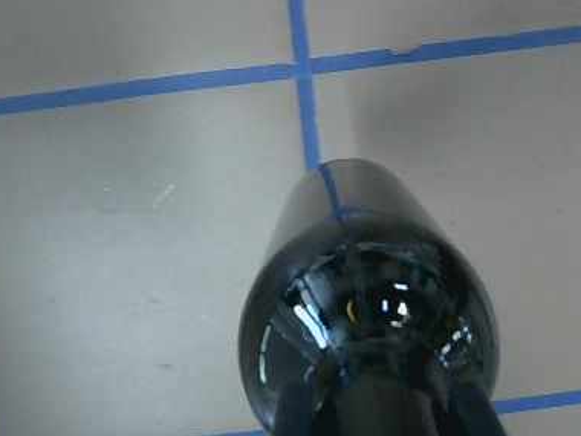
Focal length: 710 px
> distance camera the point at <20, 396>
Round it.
It's roughly 48 centimeters from the lens.
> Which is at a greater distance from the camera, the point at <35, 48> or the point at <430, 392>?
The point at <35, 48> is the more distant one.
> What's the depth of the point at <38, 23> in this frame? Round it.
It's 42 centimeters away.
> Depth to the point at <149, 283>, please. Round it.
I'd estimate 46 centimeters.
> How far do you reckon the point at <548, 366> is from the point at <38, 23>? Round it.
~39 centimeters
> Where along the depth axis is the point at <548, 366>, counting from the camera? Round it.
Depth: 47 centimeters.
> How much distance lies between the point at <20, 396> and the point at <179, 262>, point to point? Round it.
My estimate is 14 centimeters.
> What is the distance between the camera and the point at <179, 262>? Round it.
About 46 centimeters from the camera.
